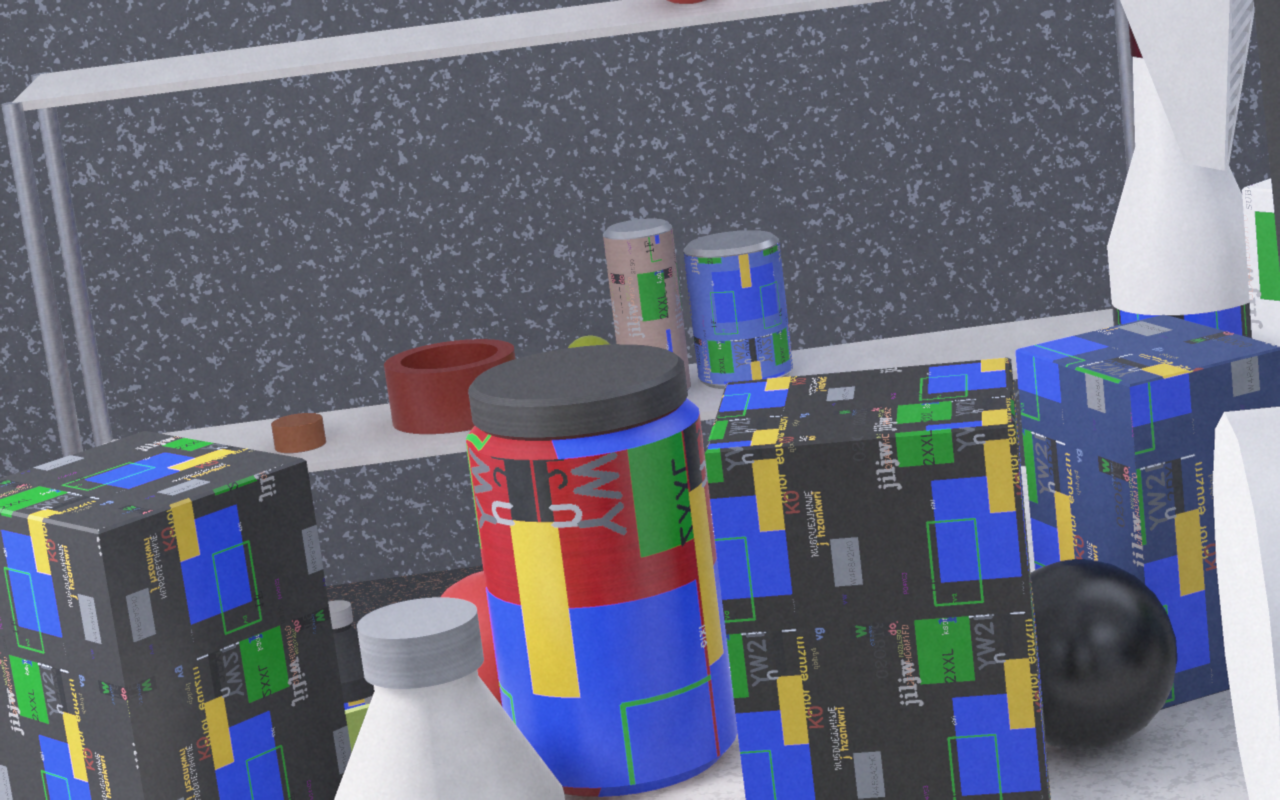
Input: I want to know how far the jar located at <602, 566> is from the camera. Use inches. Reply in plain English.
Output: In this image, the depth of the jar located at <602, 566> is roughly 39.8 inches.
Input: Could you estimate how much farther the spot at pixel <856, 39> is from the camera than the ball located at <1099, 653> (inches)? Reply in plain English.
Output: Along the optical axis, the spot at pixel <856, 39> lies beyond the ball located at <1099, 653> by 108.5 inches.
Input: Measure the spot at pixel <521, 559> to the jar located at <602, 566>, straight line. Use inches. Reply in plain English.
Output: The direct distance between the spot at pixel <521, 559> and the jar located at <602, 566> works out to 1.2 inches.
